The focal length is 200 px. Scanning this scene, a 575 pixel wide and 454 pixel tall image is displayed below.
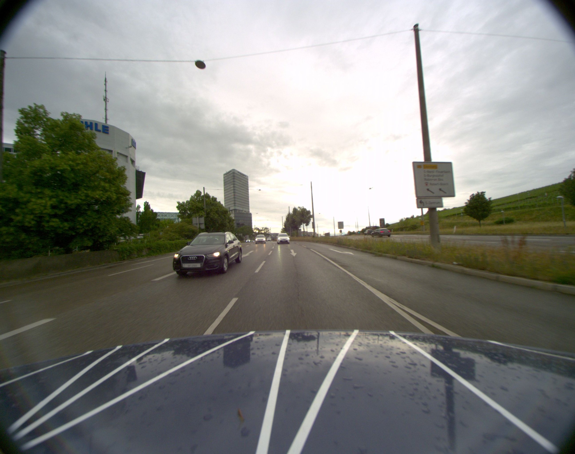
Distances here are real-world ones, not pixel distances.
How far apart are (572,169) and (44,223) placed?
4930 centimetres

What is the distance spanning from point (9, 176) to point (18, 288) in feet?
23.3

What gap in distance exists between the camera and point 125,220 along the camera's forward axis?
15.9 m

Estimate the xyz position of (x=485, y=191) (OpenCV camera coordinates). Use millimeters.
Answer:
(35499, -6789, 36321)

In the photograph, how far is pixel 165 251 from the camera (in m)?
19.1

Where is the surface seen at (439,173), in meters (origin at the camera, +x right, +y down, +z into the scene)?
(7.51, -2.75, 10.02)

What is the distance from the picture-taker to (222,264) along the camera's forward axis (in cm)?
743

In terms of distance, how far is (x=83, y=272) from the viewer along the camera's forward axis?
1074cm

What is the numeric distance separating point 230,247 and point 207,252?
1.34 meters

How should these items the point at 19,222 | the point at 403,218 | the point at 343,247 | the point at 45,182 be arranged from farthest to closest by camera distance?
1. the point at 403,218
2. the point at 343,247
3. the point at 45,182
4. the point at 19,222

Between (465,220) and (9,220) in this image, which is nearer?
(9,220)

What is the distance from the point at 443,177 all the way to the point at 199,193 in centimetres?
3952

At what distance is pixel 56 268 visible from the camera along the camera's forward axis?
33.3 ft

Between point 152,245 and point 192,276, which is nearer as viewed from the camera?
point 192,276

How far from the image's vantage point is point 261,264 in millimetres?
10166

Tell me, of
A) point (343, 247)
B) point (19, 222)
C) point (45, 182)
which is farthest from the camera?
point (343, 247)

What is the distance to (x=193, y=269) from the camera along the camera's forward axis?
683cm

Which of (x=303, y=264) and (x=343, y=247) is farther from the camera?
(x=343, y=247)

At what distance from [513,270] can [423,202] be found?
488 centimetres

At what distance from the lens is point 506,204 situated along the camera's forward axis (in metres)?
77.6

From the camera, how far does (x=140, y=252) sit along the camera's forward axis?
1605cm

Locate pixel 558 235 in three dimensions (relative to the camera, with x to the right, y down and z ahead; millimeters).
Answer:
(23999, 602, 17938)

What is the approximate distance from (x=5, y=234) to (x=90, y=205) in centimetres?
535
